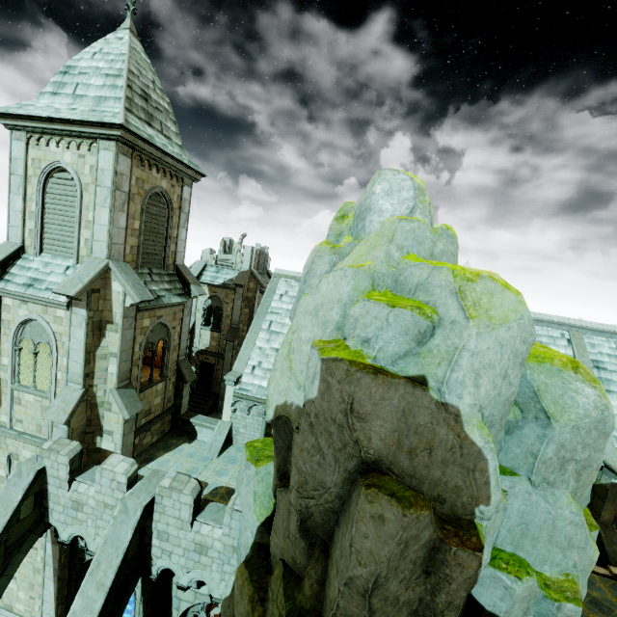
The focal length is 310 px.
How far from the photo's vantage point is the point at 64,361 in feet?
39.4

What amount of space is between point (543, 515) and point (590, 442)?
1.72 metres

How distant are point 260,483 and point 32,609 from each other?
14432 mm

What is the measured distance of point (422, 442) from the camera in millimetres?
5113

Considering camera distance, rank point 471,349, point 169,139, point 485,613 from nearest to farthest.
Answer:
point 471,349
point 485,613
point 169,139

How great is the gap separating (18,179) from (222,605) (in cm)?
1676

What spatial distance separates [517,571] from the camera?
584 centimetres

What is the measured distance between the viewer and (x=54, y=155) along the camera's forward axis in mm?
12031

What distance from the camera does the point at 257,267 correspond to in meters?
27.6

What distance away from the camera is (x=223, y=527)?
388 inches

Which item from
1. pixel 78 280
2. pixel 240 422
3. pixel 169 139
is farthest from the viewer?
pixel 240 422

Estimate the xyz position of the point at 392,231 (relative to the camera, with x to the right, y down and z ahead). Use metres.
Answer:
(1.95, -1.77, 7.14)

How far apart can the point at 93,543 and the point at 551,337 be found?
23428 mm

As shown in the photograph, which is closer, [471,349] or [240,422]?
[471,349]

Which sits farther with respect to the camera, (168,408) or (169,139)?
(168,408)

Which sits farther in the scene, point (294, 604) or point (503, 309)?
point (294, 604)

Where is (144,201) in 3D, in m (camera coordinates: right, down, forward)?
(-6.97, -4.52, 13.08)

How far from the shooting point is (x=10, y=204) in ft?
41.3

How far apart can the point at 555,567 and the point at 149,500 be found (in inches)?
436

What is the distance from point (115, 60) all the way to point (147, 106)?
70.9 inches

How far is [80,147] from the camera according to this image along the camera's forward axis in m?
11.8

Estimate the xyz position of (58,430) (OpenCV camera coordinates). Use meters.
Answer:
(-9.54, 4.65, 11.77)

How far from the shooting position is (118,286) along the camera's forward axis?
12.0 m
